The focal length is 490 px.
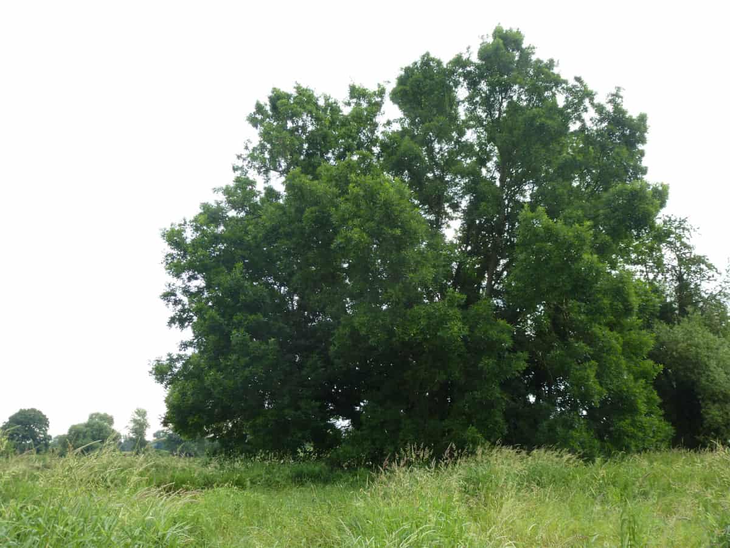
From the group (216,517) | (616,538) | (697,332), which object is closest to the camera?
(616,538)

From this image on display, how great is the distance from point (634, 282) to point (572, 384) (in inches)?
147

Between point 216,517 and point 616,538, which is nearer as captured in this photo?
point 616,538

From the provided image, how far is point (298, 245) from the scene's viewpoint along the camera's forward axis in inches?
592

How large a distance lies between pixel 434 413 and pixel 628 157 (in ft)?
32.5

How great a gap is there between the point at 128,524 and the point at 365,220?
30.6ft

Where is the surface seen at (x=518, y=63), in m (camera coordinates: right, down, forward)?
(5.19, -7.11, 16.61)

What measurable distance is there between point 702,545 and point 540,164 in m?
12.1

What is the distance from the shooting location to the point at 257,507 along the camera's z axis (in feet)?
26.3

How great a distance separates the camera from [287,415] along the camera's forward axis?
14664mm

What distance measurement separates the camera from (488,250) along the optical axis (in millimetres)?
16750

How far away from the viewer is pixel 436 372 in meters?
13.4

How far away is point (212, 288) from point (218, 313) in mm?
1172

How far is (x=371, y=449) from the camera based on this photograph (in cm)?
1385

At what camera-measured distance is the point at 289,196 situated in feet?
49.9

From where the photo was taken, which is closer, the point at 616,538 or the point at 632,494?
the point at 616,538

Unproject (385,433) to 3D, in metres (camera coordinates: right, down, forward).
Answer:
(0.58, 4.57, 14.05)

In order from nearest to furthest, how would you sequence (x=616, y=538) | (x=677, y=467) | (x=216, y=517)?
(x=616, y=538) → (x=216, y=517) → (x=677, y=467)

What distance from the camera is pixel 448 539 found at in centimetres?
446

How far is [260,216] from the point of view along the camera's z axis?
18.0 meters

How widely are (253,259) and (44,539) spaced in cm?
1342

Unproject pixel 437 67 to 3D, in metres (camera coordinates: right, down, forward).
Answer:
(2.55, -7.23, 17.25)
